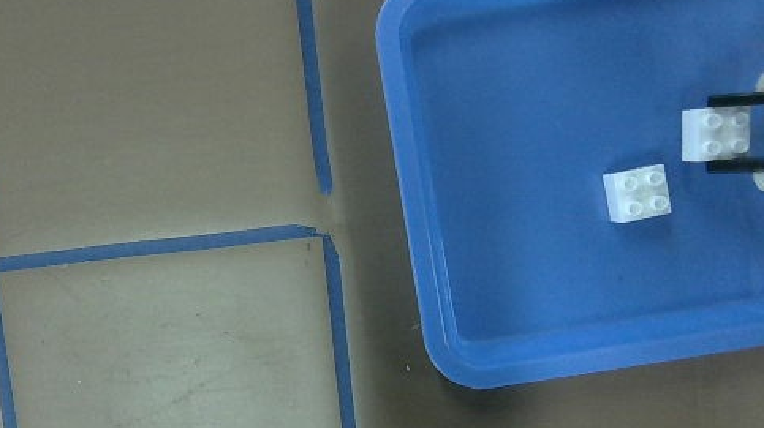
**Looking at this photo, what's the depth of the white block at 635,191? Round it.**
47 cm

**I need the width of the white block at 635,191. Round it.**
4 cm

